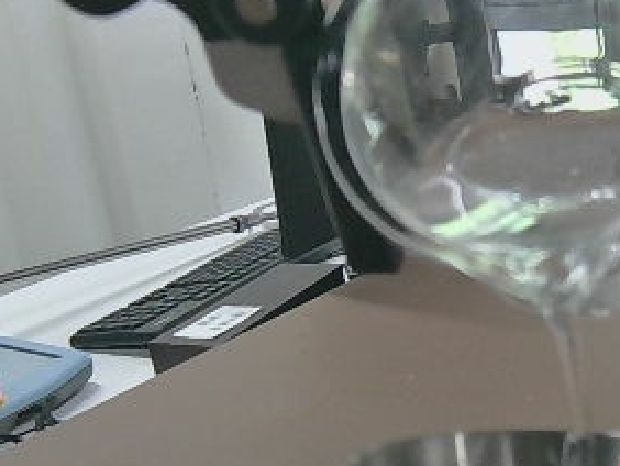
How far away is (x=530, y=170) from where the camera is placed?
0.145 m

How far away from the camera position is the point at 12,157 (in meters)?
2.860

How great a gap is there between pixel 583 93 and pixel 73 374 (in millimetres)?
955

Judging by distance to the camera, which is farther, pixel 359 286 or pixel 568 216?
pixel 359 286

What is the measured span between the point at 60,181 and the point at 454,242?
2.718 meters

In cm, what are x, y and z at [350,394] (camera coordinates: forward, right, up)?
(69.9, 2.8, -11.1)

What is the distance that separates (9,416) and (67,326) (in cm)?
31.3

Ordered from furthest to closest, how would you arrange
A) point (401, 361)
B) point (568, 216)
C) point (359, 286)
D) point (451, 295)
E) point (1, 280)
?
point (1, 280) → point (359, 286) → point (451, 295) → point (401, 361) → point (568, 216)

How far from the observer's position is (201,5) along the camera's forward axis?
0.146 m

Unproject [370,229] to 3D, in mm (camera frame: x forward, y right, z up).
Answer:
(159, 9, 1)

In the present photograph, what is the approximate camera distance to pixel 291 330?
84.3 centimetres

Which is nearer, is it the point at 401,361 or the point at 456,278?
the point at 401,361

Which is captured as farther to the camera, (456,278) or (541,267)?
(456,278)

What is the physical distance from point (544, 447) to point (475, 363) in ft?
1.921

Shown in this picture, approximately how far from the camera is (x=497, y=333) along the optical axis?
75.8cm

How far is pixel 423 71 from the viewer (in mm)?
147

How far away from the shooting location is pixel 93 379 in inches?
42.43

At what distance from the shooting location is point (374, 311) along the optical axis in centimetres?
85.5

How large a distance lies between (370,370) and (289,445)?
4.37 inches

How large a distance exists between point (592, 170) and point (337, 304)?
29.35 inches

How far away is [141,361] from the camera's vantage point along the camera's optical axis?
1.100m

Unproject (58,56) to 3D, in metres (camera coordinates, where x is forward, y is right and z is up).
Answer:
(2.648, -0.608, 0.431)

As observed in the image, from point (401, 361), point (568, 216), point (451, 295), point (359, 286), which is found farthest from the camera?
point (359, 286)
